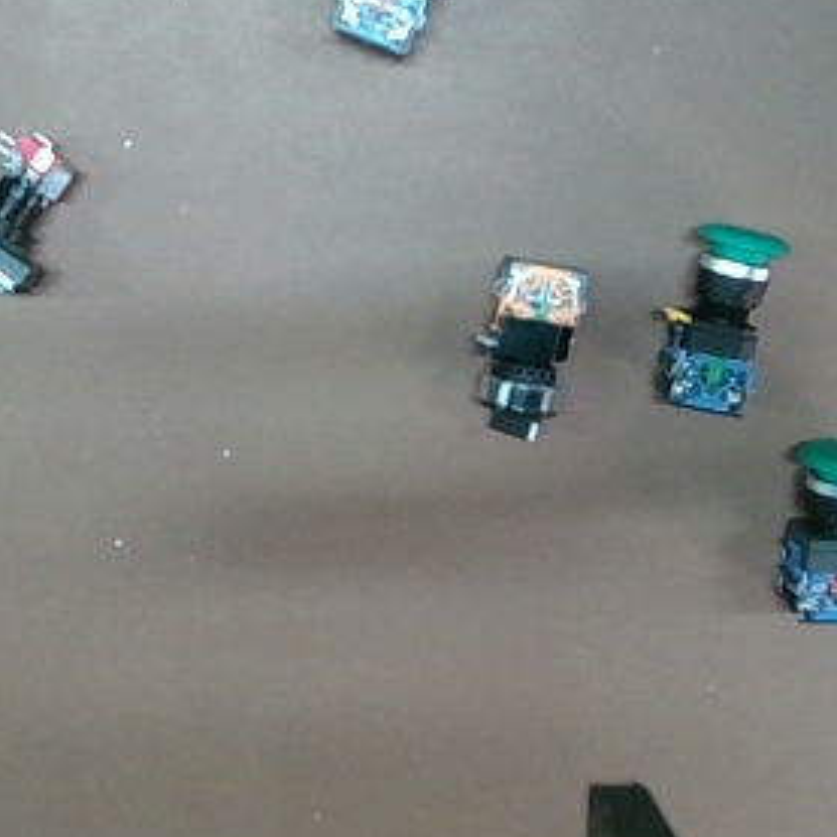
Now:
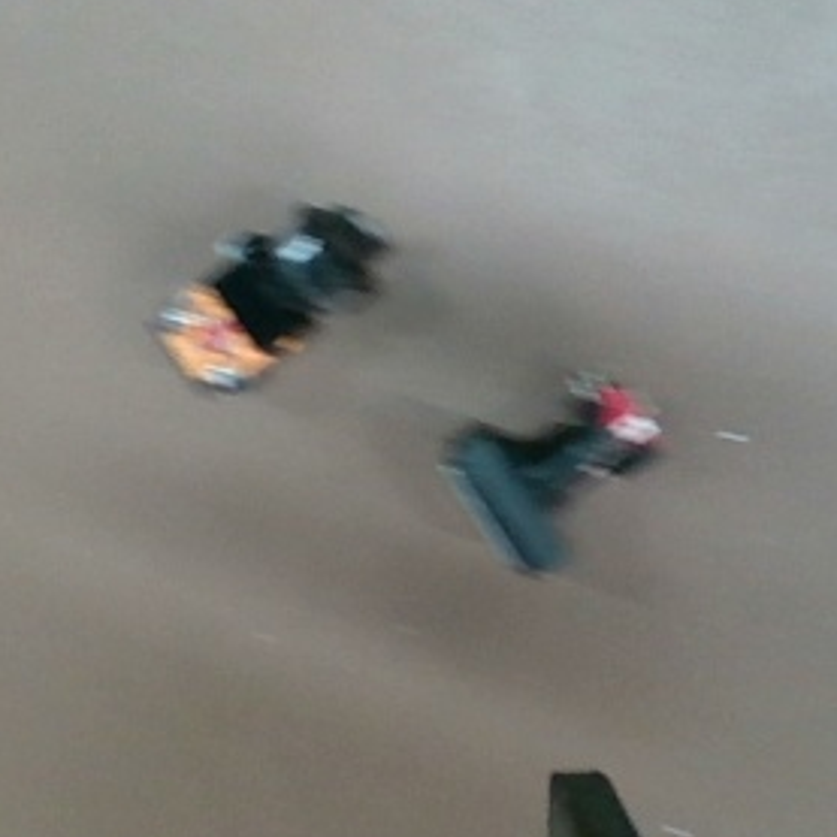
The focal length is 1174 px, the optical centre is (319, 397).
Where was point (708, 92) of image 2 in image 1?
out of view
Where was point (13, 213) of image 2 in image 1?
out of view
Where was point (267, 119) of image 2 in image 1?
out of view
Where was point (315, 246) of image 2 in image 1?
out of view
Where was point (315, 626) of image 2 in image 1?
out of view
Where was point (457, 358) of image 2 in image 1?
out of view
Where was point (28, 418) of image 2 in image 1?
out of view
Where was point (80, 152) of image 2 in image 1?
out of view
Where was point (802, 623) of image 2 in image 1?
[235, 260]
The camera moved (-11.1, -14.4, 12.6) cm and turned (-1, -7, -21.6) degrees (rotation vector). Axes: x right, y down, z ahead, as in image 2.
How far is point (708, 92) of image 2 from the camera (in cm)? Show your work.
Match in image 1: out of view, so can't triangulate
Depth ≈ 36.9 cm
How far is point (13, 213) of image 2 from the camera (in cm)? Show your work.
Match in image 1: out of view, so can't triangulate
Depth ≈ 43.1 cm
